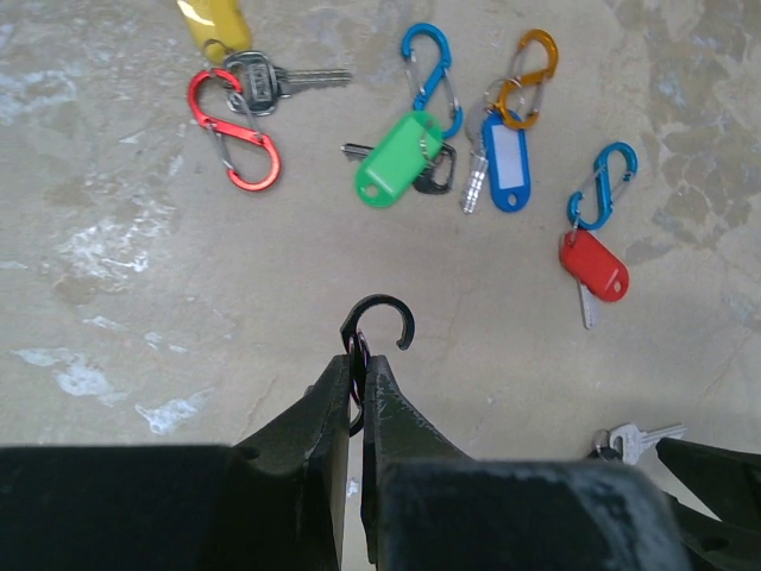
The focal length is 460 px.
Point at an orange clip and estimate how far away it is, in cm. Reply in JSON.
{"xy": [535, 77], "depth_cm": 22.1}
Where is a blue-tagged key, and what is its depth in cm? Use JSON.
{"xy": [505, 143], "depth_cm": 22.0}
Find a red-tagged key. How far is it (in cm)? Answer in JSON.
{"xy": [587, 261], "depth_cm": 23.4}
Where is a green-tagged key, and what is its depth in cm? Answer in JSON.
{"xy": [410, 145], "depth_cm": 20.4}
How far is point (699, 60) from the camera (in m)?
0.251
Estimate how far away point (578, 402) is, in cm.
24.4
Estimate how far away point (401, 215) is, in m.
0.213
